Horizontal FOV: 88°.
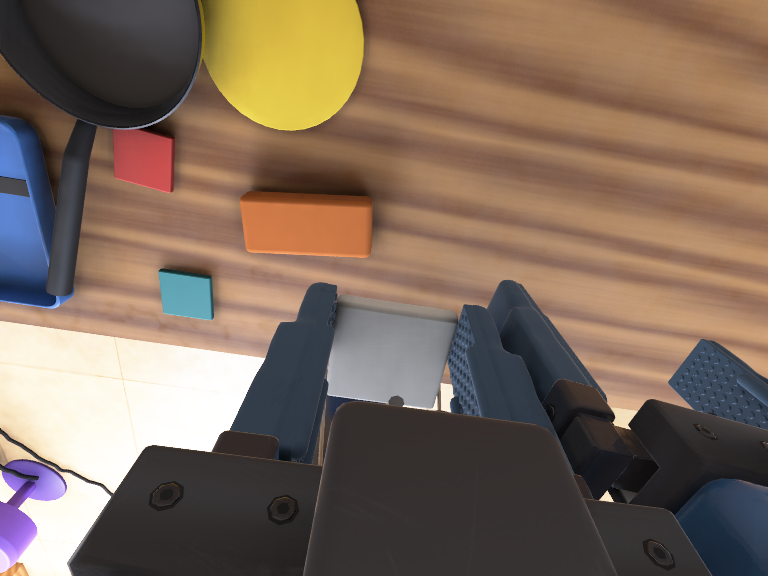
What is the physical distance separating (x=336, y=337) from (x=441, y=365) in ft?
0.145

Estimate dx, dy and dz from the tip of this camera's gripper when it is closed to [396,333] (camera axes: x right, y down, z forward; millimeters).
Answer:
(1, 4, -1)

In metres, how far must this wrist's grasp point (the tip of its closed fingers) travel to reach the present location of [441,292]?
0.306

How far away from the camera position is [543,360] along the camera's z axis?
118 millimetres

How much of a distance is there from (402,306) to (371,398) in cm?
4.6

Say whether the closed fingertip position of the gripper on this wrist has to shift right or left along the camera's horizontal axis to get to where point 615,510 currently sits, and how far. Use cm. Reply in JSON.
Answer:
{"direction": "right", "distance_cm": 3.7}

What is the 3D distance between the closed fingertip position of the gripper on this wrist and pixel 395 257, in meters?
0.286

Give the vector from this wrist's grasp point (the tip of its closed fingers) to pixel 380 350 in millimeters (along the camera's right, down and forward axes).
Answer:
(-6, 11, 3)

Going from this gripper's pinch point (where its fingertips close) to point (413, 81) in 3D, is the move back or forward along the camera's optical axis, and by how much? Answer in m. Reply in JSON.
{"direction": "forward", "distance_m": 0.202}

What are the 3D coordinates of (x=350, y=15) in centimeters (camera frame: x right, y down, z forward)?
(-2.8, -22.8, 33.4)

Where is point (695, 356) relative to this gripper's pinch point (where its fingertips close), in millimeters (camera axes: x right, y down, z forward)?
(143, 18, 31)

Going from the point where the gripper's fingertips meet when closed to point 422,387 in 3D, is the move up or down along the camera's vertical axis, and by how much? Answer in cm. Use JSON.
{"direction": "down", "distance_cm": 2.8}

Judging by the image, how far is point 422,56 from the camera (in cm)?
35.0

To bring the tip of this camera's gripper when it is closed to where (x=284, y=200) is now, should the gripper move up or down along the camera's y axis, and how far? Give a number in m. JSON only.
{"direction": "up", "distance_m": 0.099}

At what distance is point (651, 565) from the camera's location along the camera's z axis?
0.063 meters

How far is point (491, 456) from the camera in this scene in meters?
0.050

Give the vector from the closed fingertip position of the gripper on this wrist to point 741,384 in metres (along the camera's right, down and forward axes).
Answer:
(0.142, 0.025, 0.006)

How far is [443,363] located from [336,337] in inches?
1.76

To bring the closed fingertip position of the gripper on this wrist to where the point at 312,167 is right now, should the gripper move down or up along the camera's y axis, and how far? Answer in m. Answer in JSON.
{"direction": "up", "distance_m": 0.134}

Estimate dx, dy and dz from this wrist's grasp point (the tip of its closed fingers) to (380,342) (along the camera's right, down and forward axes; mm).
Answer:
(-6, 7, 1)
